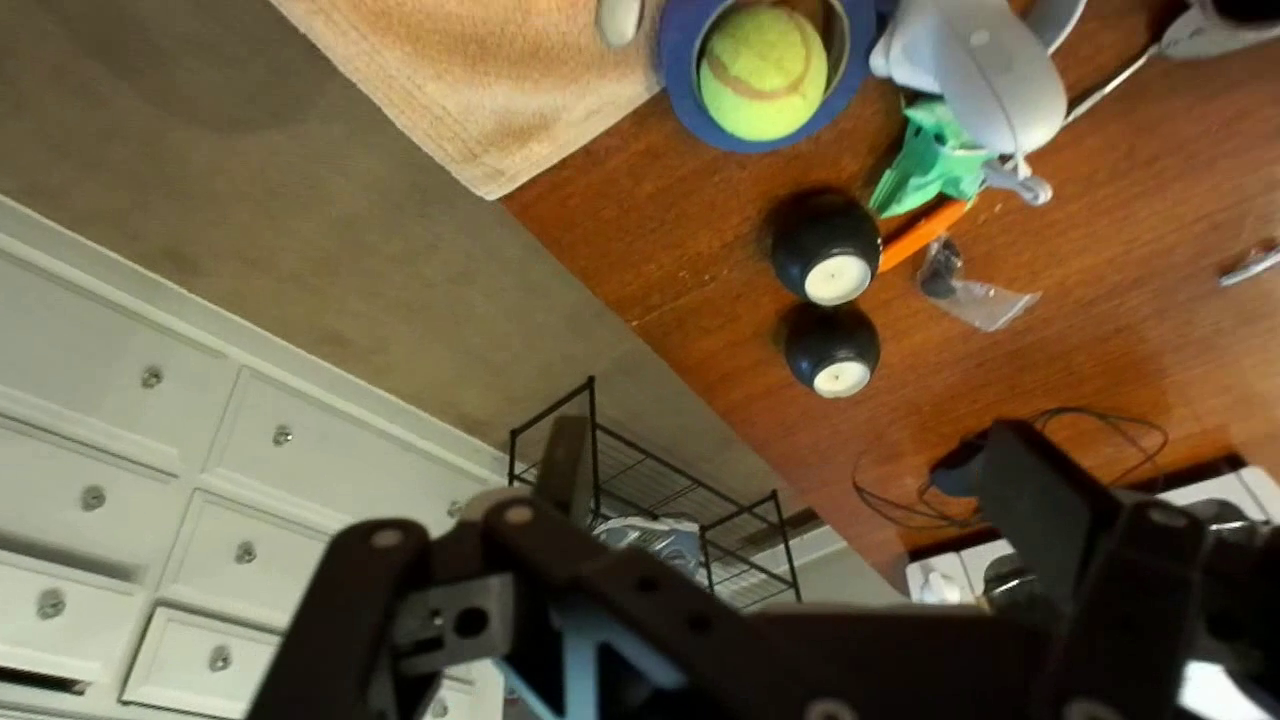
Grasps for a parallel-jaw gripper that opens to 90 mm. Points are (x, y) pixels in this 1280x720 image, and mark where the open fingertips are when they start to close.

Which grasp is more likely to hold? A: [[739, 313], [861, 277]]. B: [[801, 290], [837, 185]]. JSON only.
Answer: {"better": "B", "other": "slips"}

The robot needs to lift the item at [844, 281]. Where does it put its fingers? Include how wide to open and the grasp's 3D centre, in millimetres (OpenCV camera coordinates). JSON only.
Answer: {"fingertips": [[755, 265], [891, 215]], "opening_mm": 87, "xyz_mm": [110, -76, 458]}

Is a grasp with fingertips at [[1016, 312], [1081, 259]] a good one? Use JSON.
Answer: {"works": false, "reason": "misses"}

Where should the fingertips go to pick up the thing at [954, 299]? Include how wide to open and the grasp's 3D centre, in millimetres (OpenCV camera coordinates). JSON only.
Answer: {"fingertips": [[929, 306], [988, 254]], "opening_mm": 55, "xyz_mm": [221, -57, 519]}

